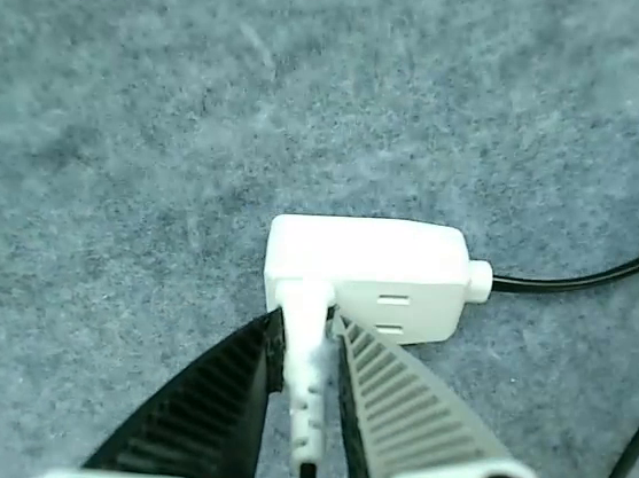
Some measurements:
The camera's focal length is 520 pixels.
Which is nearer to us in this shot, pixel (104, 55) or the white plug at (301, 358)?
The white plug at (301, 358)
distance from camera to pixel (186, 136)? Roughly is fine.
20cm
Tell me how far it is between pixel (342, 94) and the white plug at (301, 358). Roughly is fine.
11cm
Compute the depth difference, pixel (109, 93) minus pixel (422, 428). Roughly is fine.
10cm
Determine the distance from pixel (109, 93) to pixel (186, 136). Roughly is fine.
3cm
Tell me how far into the scene pixel (193, 167) sits, measured from the camera. Roughly is fine.
20cm
